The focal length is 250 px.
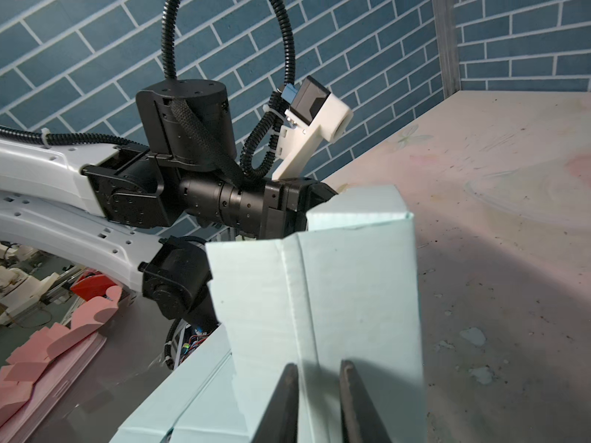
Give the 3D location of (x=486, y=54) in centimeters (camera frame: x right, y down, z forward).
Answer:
(47.1, -38.3, 59.3)

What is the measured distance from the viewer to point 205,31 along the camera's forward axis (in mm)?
536

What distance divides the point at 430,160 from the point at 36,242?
0.627 metres

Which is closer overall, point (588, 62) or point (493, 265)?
point (493, 265)

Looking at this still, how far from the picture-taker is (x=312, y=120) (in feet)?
0.724

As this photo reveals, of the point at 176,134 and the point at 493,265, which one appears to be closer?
the point at 176,134

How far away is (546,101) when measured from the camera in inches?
17.91

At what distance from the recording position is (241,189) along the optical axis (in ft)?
0.807

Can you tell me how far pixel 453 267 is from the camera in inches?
11.88

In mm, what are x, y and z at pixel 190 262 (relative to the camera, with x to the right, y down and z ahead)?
(-148, 56, 368)

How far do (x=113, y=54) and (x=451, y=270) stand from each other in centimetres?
68.0

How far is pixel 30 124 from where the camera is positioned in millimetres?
527

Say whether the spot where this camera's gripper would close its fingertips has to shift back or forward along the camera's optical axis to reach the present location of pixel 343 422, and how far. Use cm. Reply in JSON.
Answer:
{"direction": "back", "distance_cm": 1.7}

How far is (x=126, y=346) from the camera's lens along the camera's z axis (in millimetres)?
519

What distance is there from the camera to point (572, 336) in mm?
198

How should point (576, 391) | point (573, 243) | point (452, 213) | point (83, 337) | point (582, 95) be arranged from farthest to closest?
point (83, 337) > point (582, 95) > point (452, 213) > point (573, 243) > point (576, 391)

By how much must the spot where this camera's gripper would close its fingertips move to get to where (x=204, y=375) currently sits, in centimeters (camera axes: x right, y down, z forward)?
(-7.4, 5.4, 9.6)

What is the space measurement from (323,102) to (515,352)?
274mm

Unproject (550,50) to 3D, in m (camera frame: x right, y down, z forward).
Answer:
(0.509, -0.321, 0.472)

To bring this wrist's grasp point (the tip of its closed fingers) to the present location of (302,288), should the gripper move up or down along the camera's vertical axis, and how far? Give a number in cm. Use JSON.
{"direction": "up", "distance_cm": 3.4}

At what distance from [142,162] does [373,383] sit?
0.285 meters

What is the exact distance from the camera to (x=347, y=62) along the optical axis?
0.629 metres

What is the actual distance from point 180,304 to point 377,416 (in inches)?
13.40

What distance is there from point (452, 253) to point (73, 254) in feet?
1.594

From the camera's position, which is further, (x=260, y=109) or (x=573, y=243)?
(x=260, y=109)

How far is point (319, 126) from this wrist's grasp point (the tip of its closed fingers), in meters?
0.183

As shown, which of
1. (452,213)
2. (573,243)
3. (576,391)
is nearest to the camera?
(576,391)
